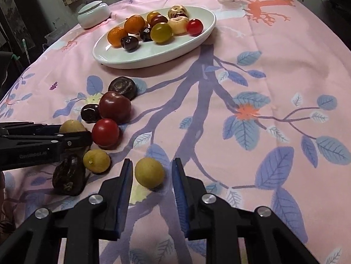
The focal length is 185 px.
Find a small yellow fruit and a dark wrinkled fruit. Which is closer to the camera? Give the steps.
Small yellow fruit: at (149, 172), depth ≈ 14.7 cm
Dark wrinkled fruit: at (70, 175), depth ≈ 17.1 cm
Depths: 14.7 < 17.1
Closer: small yellow fruit
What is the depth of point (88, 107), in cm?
23.9
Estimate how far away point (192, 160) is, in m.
0.17
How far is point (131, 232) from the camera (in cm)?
12.0
